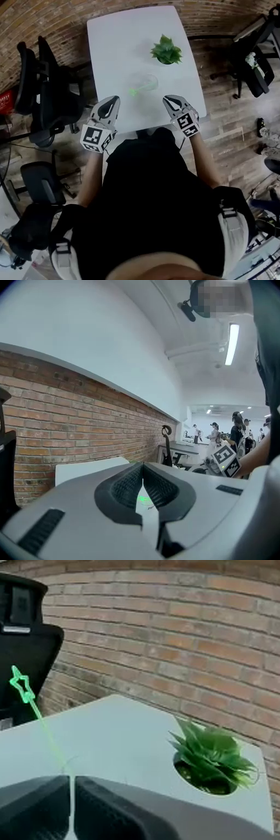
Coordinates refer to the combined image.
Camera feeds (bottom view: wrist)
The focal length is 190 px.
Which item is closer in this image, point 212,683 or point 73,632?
point 212,683

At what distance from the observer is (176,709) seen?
797mm

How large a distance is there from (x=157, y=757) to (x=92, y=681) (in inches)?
21.51

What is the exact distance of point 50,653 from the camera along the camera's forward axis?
701 mm

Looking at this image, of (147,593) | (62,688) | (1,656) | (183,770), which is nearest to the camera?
(183,770)

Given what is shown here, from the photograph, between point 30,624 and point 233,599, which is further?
point 233,599

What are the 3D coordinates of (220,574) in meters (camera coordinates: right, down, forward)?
(0.314, -0.430, 0.625)

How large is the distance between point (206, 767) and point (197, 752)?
26 millimetres

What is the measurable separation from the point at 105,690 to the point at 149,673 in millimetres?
231

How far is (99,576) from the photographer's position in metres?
0.768

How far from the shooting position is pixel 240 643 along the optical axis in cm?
66.6

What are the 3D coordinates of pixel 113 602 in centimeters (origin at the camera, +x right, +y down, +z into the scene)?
(-9.6, -42.9, 77.8)

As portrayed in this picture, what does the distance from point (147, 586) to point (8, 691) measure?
70.3 centimetres

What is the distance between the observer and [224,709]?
735 mm

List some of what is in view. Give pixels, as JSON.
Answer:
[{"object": "star stick", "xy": [34, 709]}]

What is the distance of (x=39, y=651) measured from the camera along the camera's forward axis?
2.086 ft

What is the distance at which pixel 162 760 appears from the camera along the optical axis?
49.0cm

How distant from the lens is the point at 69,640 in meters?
0.897
